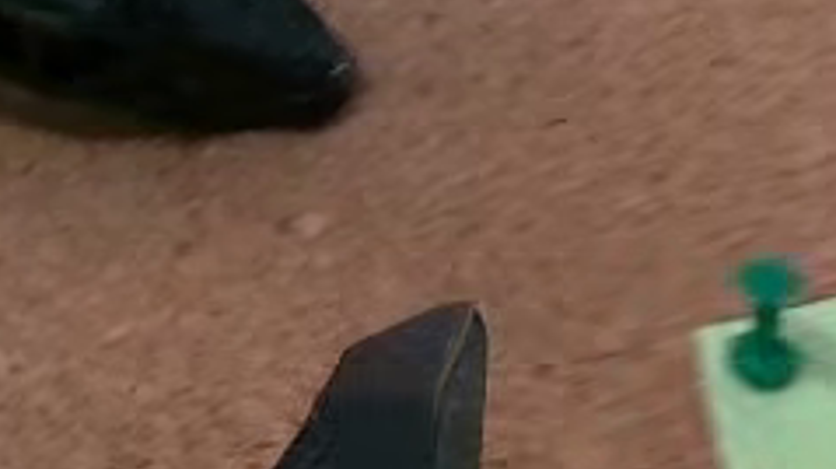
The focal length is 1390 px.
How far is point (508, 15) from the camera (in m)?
0.200
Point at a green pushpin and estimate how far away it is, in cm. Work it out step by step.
Location: (760, 355)
Opposite edges: (763, 390), (768, 257)
Size in pixels = √((768 − 763)² + (390 − 257)²) = 133 px
Real size ≈ 1.4 cm
Depth = focal length × real size ÷ size in pixels = 1390 × 1.4 ÷ 133 = 14.6 cm
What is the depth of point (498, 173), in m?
0.176
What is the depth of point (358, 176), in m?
0.181
